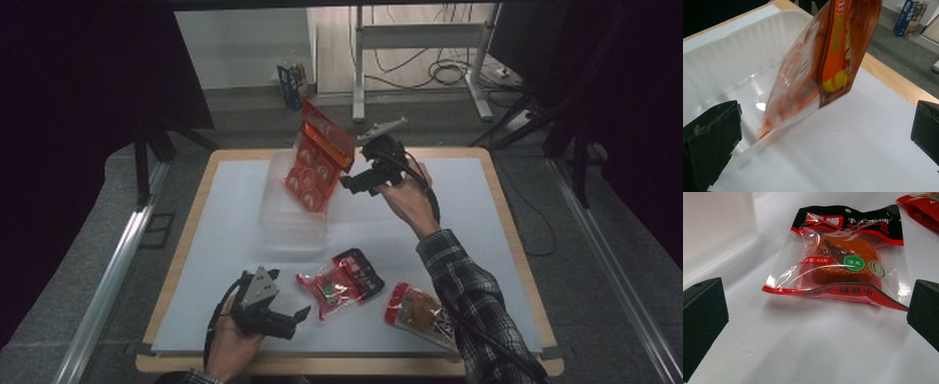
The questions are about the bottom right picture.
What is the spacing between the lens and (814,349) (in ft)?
0.447

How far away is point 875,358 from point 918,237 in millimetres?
155

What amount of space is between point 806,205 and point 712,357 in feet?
0.699

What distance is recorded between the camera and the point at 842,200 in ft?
0.838

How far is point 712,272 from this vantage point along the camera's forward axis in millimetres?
179

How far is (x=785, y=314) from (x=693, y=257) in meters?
0.100

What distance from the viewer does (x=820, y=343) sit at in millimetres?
139

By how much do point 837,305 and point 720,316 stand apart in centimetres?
10.1

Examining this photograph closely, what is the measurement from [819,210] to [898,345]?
16.9cm

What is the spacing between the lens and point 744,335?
14.2 cm

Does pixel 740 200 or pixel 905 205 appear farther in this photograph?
pixel 905 205

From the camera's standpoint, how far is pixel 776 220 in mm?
230

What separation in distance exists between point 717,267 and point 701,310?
13.1 cm

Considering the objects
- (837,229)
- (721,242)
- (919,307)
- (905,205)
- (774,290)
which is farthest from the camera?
(905,205)

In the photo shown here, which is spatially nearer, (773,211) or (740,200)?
(740,200)

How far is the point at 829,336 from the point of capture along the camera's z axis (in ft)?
0.466

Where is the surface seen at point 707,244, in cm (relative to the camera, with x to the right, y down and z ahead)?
(-9.6, -4.0, 16.6)

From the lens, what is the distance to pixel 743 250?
0.197 metres

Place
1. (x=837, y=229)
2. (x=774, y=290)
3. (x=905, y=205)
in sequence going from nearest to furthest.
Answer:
(x=774, y=290) → (x=837, y=229) → (x=905, y=205)

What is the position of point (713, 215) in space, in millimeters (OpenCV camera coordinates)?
(-83, -62, 153)

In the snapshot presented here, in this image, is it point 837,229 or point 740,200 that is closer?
point 740,200

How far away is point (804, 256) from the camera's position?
165 millimetres

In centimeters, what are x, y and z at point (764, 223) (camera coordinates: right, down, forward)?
(-5.7, -7.9, 22.6)
